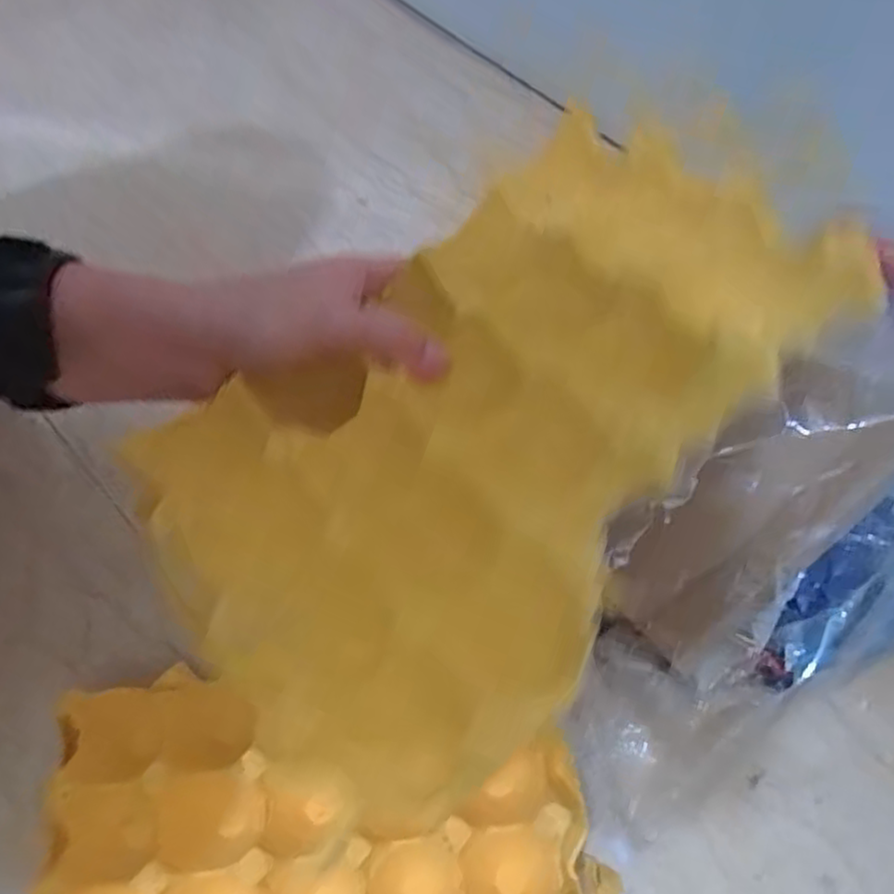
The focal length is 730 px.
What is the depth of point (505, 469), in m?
0.247
